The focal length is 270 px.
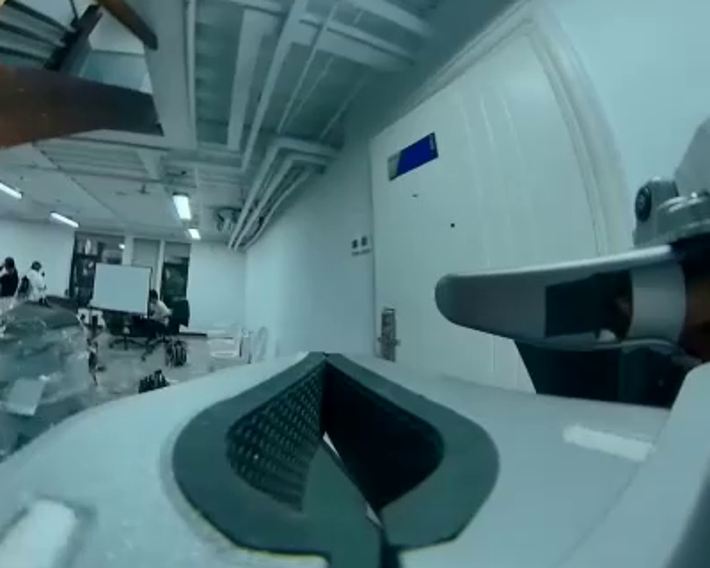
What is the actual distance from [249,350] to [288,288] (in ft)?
4.602

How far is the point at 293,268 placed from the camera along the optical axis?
250.8cm

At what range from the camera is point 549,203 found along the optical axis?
626 mm

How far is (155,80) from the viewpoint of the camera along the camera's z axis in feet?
2.963

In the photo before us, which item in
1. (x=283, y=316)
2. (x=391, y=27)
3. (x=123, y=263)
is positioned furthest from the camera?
(x=123, y=263)

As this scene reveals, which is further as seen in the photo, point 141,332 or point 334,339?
point 141,332

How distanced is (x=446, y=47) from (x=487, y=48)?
245 millimetres

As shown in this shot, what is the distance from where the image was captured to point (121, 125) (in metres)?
0.748

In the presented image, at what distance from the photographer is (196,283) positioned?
12.980 ft

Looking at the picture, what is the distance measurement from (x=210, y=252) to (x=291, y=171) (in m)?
2.566

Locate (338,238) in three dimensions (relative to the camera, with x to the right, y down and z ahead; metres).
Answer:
(-0.109, -0.299, 1.757)

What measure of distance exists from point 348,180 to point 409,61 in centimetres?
80.8

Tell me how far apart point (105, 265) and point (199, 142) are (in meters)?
3.392

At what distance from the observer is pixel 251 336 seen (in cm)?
351.9

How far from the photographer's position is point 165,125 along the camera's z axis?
4.329ft

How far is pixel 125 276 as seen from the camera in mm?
3492

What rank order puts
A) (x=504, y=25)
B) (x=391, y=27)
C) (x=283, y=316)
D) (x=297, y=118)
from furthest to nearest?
(x=283, y=316), (x=297, y=118), (x=391, y=27), (x=504, y=25)

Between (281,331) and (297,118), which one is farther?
(281,331)

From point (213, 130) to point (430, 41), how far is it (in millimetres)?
1709

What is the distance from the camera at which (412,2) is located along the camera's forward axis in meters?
0.803

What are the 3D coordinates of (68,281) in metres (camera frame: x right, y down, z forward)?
(-4.688, 0.236, 3.017)

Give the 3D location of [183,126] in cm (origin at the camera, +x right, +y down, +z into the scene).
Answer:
(-115.7, -103.5, 136.8)
